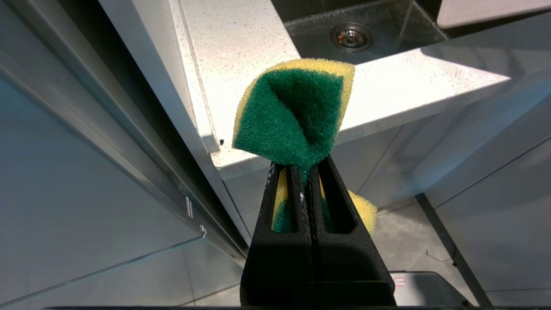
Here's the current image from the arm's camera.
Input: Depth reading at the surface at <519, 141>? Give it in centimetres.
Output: 66.7 cm
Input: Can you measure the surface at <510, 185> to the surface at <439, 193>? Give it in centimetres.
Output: 28.1 cm
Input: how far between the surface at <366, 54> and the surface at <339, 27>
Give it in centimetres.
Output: 12.5 cm
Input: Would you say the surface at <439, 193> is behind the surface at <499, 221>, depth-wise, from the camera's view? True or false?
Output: True
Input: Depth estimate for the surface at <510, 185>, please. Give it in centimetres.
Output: 73.9 cm
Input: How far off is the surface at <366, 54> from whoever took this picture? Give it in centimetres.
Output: 74.5 cm
